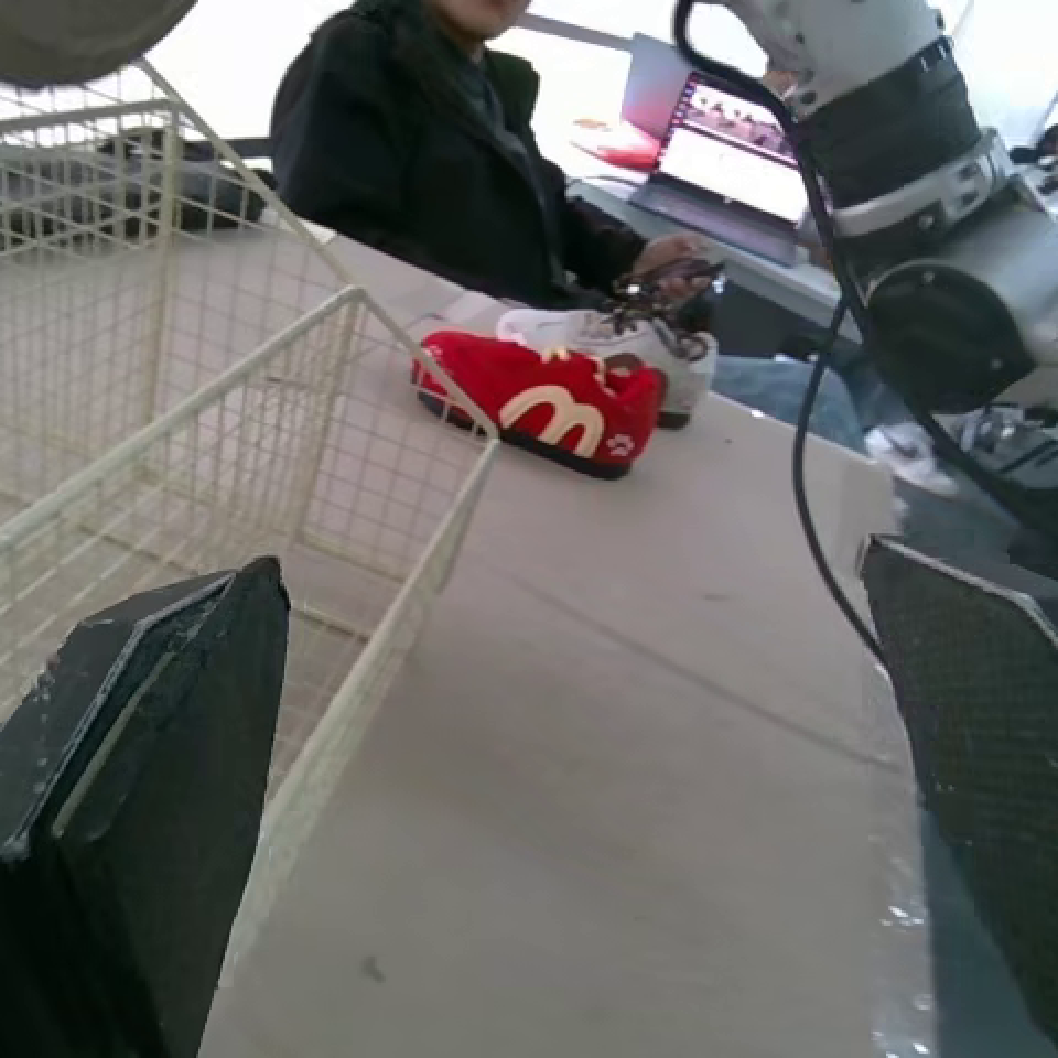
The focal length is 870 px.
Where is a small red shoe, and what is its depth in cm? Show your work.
Pixel: (565, 406)
Opposite edges: (531, 451), (546, 351)
Apparent size = √((546 − 531)² + (451 − 351)²) = 101 px
Actual size ≈ 6.4 cm
Distance = focal length × actual size ÷ apparent size = 870 × 6.4 ÷ 101 = 55.1 cm
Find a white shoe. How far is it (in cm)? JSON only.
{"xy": [684, 358], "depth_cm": 65.9}
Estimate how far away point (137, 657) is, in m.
0.070
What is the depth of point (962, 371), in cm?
32.3
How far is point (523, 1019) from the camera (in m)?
0.254
